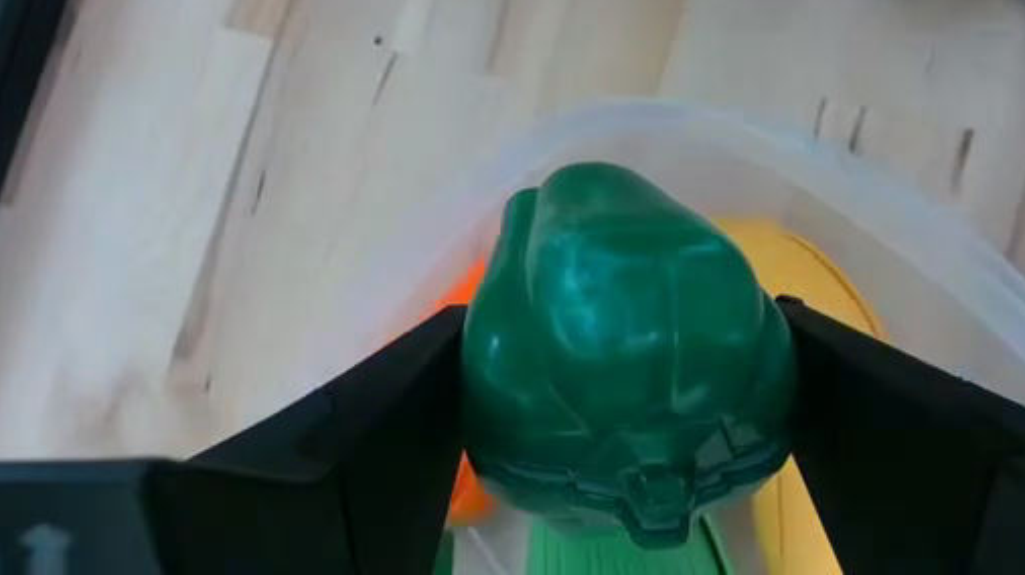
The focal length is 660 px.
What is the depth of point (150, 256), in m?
0.225
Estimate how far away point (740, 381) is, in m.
0.078
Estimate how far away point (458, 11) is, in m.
0.208
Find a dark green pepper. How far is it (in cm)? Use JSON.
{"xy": [624, 363], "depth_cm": 7.6}
